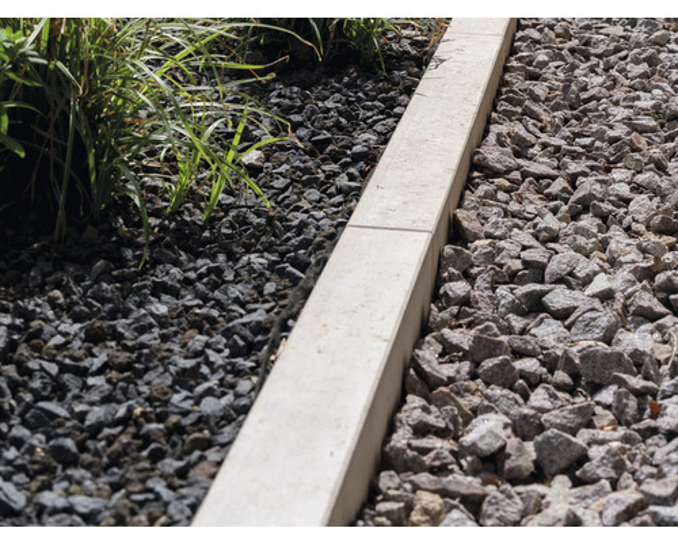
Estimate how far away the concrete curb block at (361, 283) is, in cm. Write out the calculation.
Opposite edges: (517, 19), (259, 526)
Actual size ≈ 44.4 cm
Size in pixels = sqrt((517 - 259)^2 + (526 - 19)^2) = 569 px
Focal length ≈ 1360 px
Depth = focal length * actual size / size in pixels = 1360 * 44.4 / 569 = 106.1 cm
